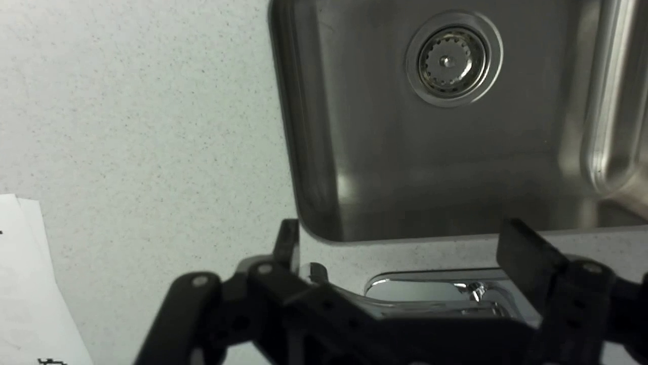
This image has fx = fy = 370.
shallower of pixel <490, 26> and pixel <168, 103>: Pixel <168, 103>.
depth reading for pixel <18, 212>: 41 cm.
measured depth of pixel <498, 60>: 46 cm.
direct distance pixel <371, 151>–pixel <490, 26>: 21 cm.
pixel <414, 336> distance from viewpoint: 9 cm.
pixel <371, 151> camera distance: 51 cm.
